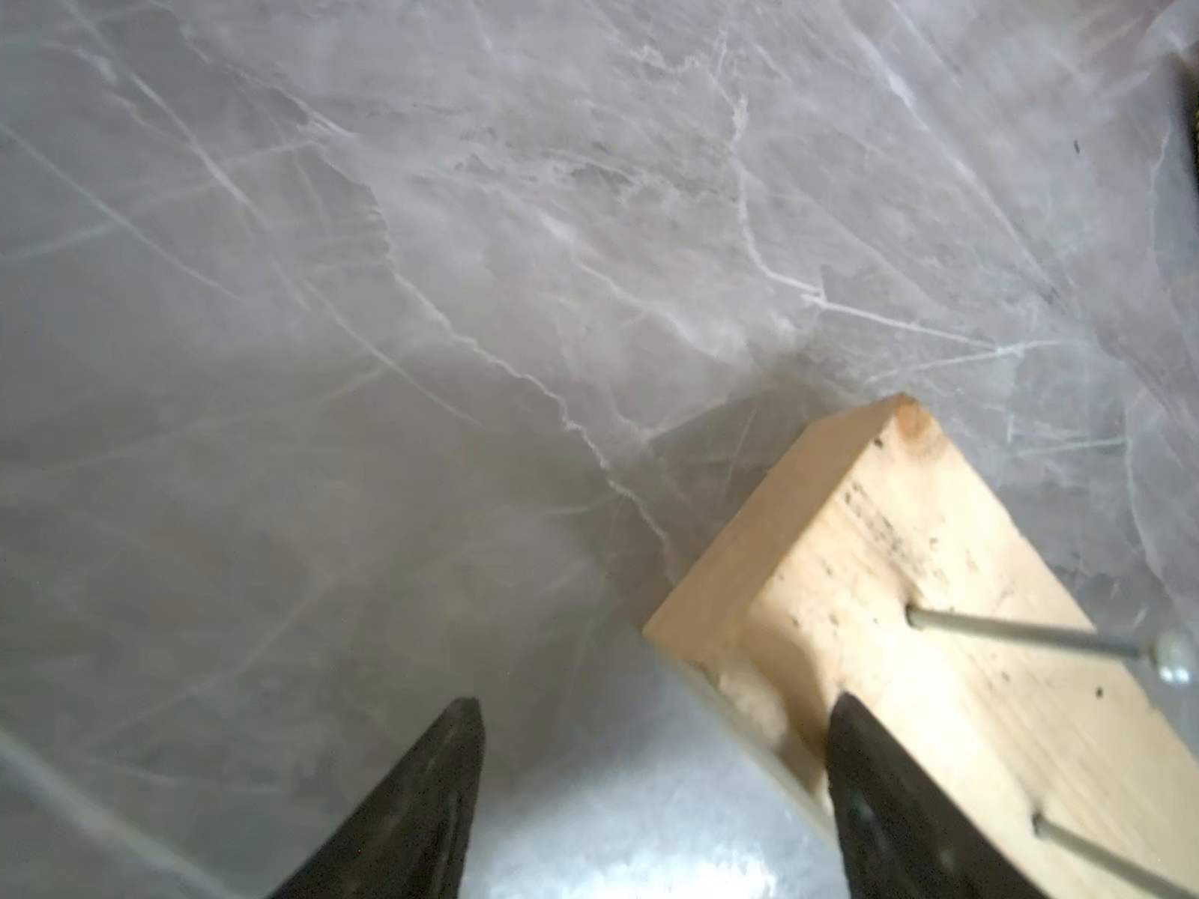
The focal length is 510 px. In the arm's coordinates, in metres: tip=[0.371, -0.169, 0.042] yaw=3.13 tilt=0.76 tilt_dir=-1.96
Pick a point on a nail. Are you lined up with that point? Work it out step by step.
Nail: pixel (1165, 653)
Going straight down, the gripper lands at: (609, 691)
Offset right in the picture ≈ 0.055 m
Offset up in the picture ≈ 0.017 m
Picture right, in the arm's axes = (cos(yaw), sin(yaw)) = (cos(3.13), sin(3.13)) = (-1.000, 0.012)
Picture up, in the arm's axes = (-sin(yaw), cos(yaw)) = (-0.012, -1.000)
Move = offset right · picture right + offset up · picture up = 0.055 · (-1.000, 0.012) + 0.017 · (-0.012, -1.000) = (-0.055, -0.016) m
Target = tip + move = (0.371, -0.169) + (-0.055, -0.016) = (0.316, -0.185) m
Distance to move = √((-0.055)² + (-0.016)²) = 0.057 m
Lined up (within 0.02 m)? 0.057 ≥ 0.02, so no
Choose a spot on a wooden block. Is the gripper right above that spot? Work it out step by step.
Wooden block: pixel (871, 526)
Going straight down, the gripper lands at: (609, 691)
Offset right in the picture ≈ 0.047 m
Offset up in the picture ≈ 0.036 m
Picture right, in the arm's axes = (cos(yaw), sin(yaw)) = (cos(3.13), sin(3.13)) = (-1.000, 0.012)
Picture up, in the arm's axes = (-sin(yaw), cos(yaw)) = (-0.012, -1.000)
Move = offset right · picture right + offset up · picture up = 0.047 · (-1.000, 0.012) + 0.036 · (-0.012, -1.000) = (-0.047, -0.035) m
Target = tip + move = (0.371, -0.169) + (-0.047, -0.035) = (0.324, -0.204) m
Distance to move = √((-0.047)² + (-0.035)²) = 0.059 m
Lined up (within 0.02 m)? 0.059 ≥ 0.02, so no
